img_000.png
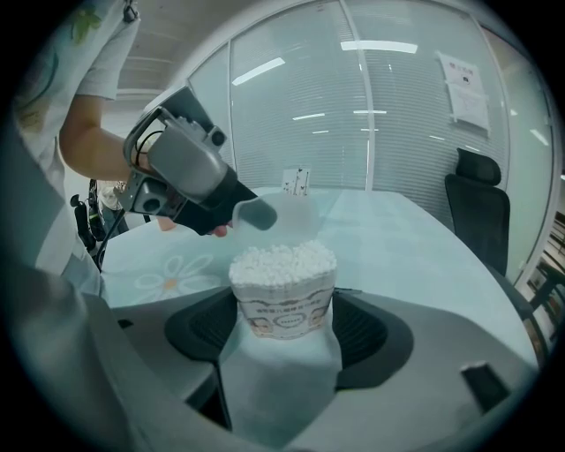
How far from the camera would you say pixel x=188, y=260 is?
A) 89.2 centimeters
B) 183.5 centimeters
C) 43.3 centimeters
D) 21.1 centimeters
D)
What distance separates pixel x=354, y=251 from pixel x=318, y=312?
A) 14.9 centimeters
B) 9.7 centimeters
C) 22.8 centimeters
A)
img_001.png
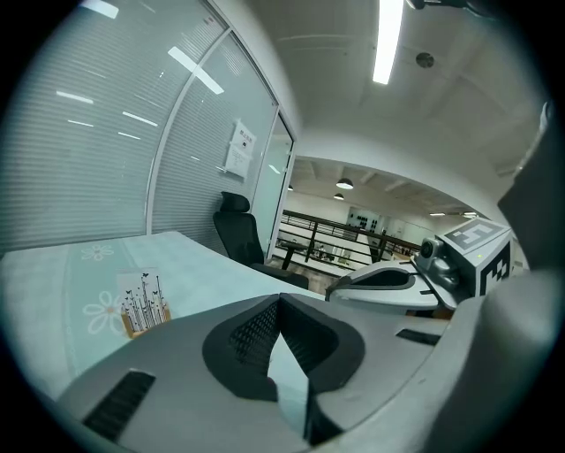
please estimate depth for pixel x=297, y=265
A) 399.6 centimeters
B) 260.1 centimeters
B)
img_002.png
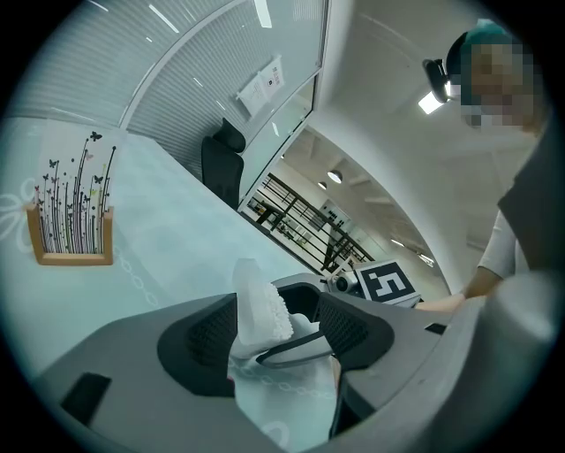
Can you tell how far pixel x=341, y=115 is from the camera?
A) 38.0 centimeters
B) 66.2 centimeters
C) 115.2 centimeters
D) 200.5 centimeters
D)
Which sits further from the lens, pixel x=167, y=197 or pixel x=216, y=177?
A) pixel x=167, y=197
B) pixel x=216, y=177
B)
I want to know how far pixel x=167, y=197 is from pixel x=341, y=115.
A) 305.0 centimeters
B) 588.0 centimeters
A)
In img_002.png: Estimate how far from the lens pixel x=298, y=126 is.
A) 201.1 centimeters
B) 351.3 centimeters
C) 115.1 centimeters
A)
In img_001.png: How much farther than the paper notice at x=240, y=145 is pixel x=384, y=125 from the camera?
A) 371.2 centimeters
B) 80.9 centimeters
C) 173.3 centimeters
B)
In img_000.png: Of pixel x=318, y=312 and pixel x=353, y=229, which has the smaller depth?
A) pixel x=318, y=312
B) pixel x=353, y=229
A)
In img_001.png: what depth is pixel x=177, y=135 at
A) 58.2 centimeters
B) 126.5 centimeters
A)
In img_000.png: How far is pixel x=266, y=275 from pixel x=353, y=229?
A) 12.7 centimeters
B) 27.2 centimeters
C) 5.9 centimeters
B)
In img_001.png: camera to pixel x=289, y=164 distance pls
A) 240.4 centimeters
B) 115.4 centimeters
A)
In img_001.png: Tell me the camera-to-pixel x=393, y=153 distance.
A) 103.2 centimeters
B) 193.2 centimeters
B)
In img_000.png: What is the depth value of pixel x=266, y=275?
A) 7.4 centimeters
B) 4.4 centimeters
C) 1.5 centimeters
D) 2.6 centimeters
A)
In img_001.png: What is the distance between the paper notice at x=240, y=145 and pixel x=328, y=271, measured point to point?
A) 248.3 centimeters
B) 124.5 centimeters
A)
